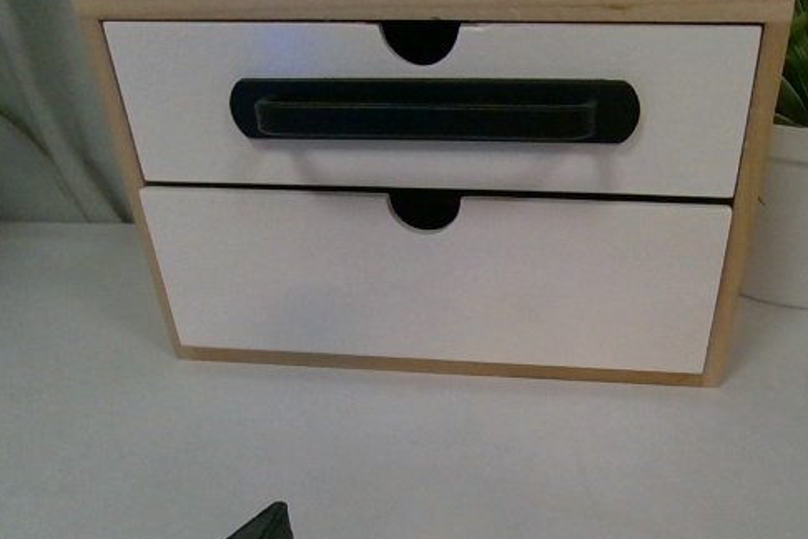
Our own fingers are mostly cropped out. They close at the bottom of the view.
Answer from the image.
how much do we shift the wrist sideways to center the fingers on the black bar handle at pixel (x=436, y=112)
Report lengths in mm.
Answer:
36 mm to the left.
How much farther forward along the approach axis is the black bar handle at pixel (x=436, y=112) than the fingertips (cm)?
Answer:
Roughly 24.8 cm.
